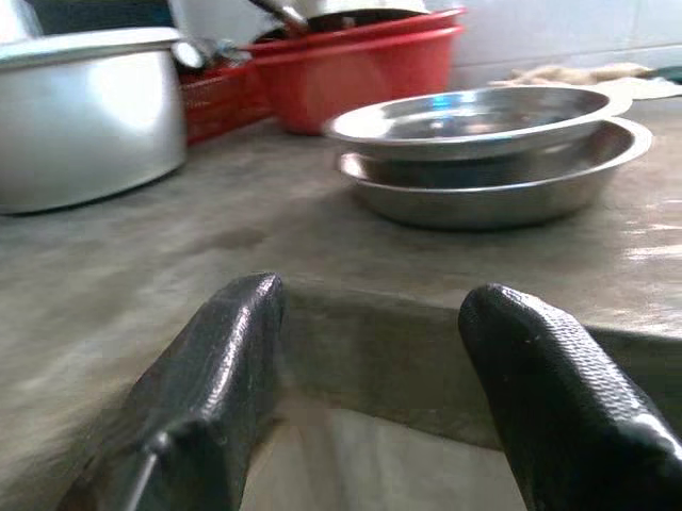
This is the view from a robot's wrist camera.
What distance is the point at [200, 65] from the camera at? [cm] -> 49cm.
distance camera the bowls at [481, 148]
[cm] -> I'd estimate 19cm.
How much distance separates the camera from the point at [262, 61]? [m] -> 0.46m.
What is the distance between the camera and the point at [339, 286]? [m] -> Looks like 0.19m.
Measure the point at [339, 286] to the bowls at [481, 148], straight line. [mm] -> 86mm
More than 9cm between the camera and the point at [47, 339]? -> Yes.
